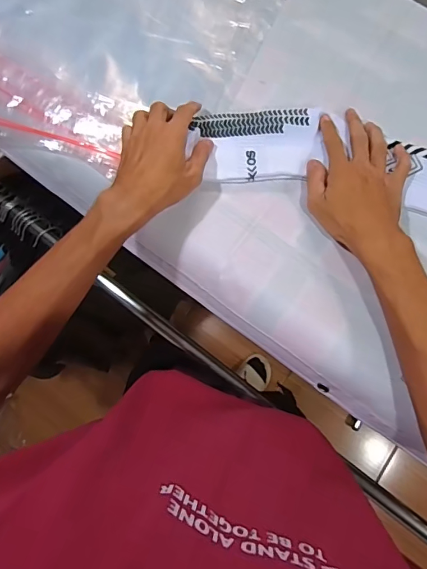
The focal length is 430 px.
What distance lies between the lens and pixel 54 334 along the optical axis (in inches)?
17.86

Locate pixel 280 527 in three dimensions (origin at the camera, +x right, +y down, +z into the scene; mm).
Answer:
(41, 144, 278)

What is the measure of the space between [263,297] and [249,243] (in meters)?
0.063

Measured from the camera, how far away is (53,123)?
523mm

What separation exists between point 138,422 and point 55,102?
0.396 m

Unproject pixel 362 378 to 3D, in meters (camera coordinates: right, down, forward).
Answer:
(0.159, 0.098, 0.469)

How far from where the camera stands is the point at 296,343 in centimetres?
48.4

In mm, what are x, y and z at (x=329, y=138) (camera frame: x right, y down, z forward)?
(139, -175, 492)

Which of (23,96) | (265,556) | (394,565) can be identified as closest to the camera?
(265,556)

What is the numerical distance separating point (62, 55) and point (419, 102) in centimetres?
46.3

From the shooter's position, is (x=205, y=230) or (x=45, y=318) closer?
(x=45, y=318)

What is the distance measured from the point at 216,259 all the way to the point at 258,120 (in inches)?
7.27

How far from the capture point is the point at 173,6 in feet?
1.795

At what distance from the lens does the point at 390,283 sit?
413mm

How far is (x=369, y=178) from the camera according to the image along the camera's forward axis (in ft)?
1.497

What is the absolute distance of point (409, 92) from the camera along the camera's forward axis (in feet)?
1.681

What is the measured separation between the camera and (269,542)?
26.1cm

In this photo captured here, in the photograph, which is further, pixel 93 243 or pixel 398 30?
pixel 398 30

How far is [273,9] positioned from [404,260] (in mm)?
376

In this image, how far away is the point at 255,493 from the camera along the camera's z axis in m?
0.308

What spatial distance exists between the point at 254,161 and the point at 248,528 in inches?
14.76

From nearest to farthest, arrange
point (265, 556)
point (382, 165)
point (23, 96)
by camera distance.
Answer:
point (265, 556), point (382, 165), point (23, 96)

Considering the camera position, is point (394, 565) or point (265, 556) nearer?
point (265, 556)
